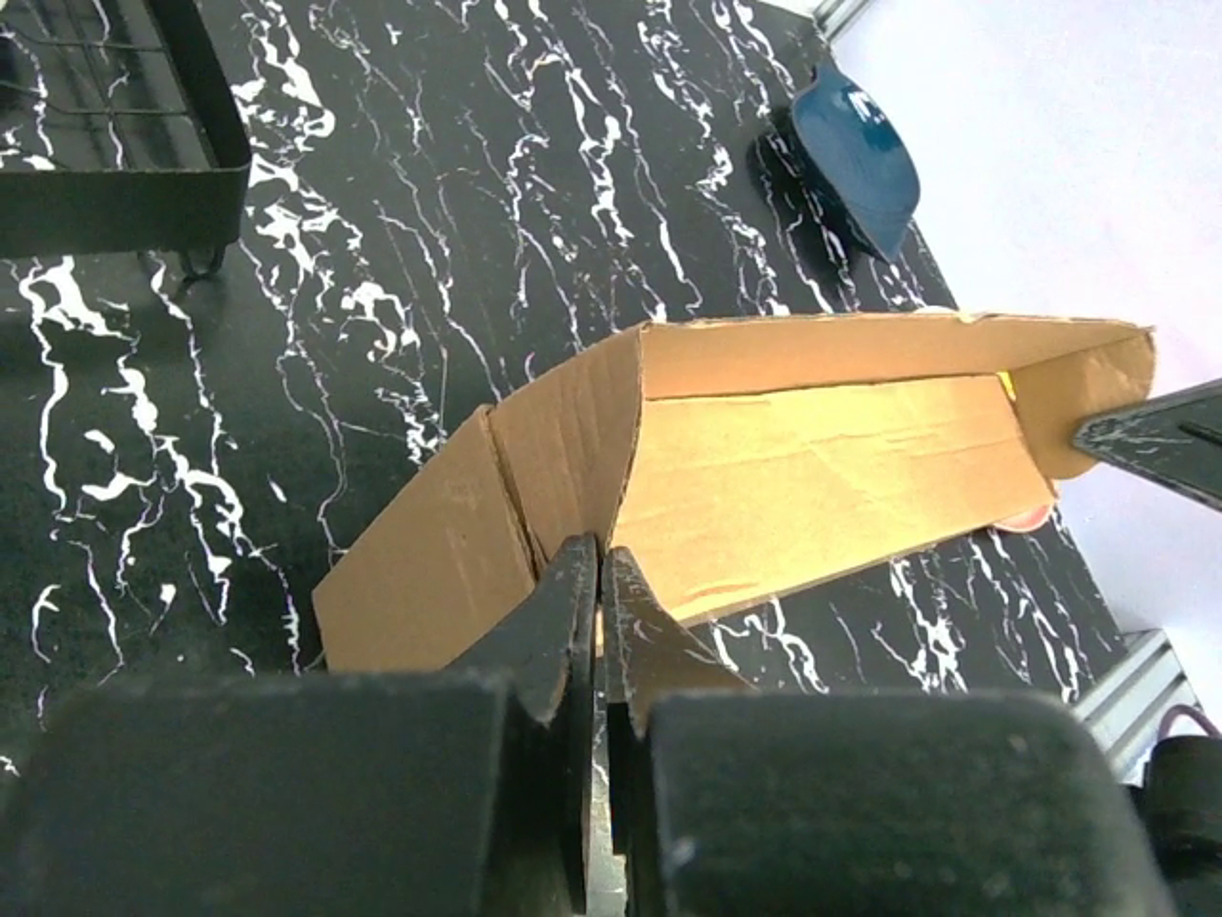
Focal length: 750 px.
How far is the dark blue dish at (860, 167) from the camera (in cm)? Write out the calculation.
Physical size ~ 15.0 cm
Edges: (802, 92), (906, 226)
Apparent size = sqrt((906 - 802)**2 + (226 - 92)**2) = 170 px
Distance = focal length * physical size / apparent size = 750 * 15.0 / 170 = 66.2 cm
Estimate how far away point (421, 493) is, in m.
0.196
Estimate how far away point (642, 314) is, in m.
0.484
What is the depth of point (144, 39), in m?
0.369
